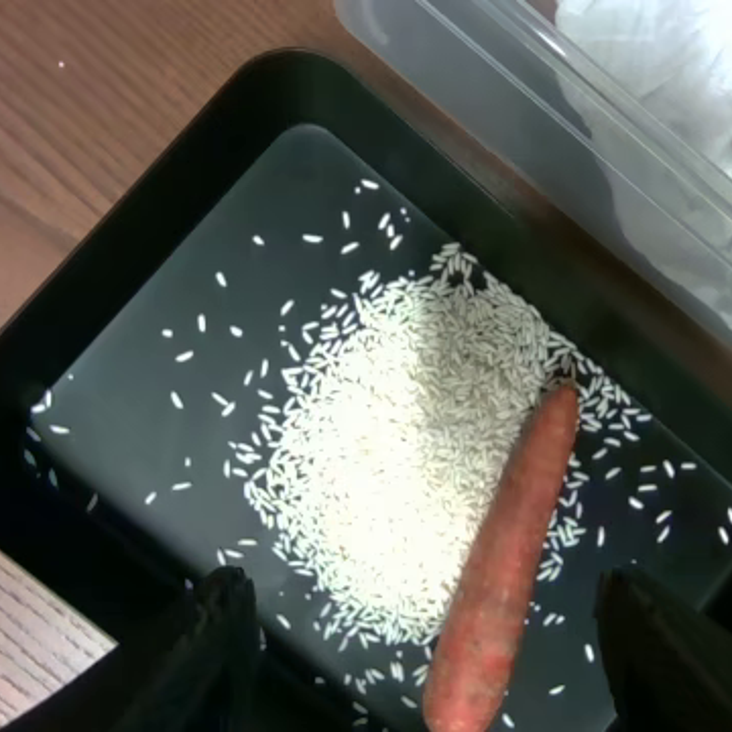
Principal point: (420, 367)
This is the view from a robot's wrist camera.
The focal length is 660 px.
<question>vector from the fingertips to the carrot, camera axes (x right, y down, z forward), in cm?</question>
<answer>(2.0, 6.3, 13.1)</answer>
